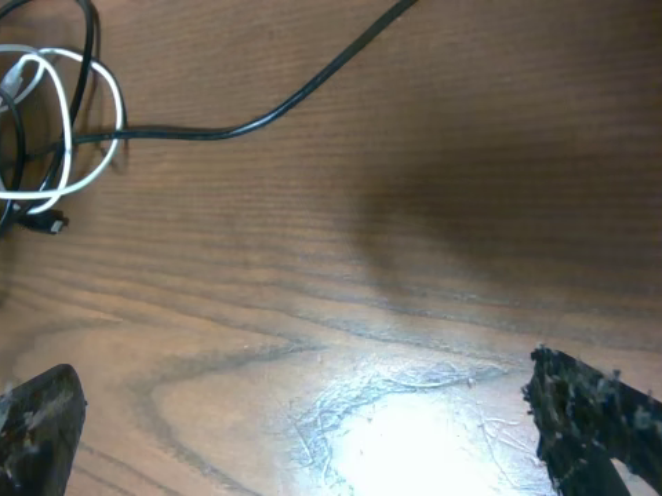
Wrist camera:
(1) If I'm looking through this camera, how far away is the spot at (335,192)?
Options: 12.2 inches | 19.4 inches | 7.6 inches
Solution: 7.6 inches
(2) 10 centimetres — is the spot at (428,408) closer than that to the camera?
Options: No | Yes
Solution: No
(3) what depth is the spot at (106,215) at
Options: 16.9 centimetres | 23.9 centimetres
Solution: 23.9 centimetres
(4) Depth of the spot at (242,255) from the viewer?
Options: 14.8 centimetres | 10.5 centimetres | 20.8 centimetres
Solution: 20.8 centimetres
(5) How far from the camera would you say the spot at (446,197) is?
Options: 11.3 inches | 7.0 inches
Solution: 7.0 inches
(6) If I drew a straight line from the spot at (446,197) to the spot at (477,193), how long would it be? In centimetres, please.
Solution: 1.2 centimetres
